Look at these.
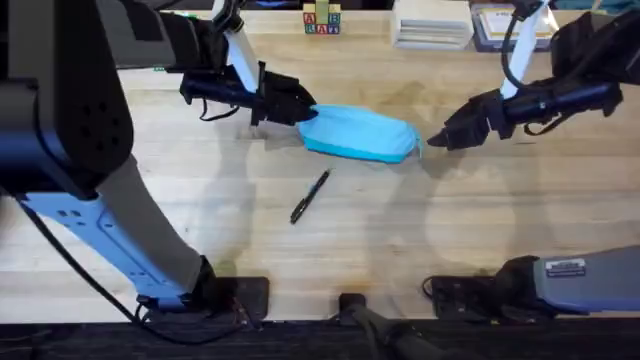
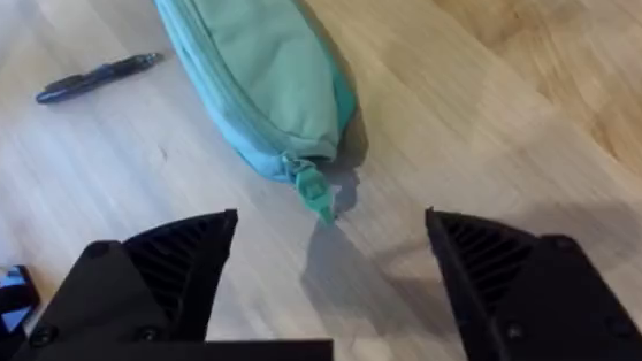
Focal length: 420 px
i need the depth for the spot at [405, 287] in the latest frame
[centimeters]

The spot at [405, 287] in the latest frame sits about 25.5 cm away.

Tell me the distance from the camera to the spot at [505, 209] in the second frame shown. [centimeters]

Roughly 23.4 cm.

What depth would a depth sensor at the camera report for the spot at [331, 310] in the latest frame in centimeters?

Close to 27.5 cm.

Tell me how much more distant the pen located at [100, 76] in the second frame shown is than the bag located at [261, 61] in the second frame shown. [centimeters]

My estimate is 13.2 cm.

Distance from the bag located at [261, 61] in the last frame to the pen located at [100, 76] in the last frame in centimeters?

20.4 cm

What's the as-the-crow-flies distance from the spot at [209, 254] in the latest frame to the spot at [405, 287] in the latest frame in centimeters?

Roughly 13.9 cm.

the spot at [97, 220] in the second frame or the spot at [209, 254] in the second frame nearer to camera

The spot at [209, 254] in the second frame, by the look of it.

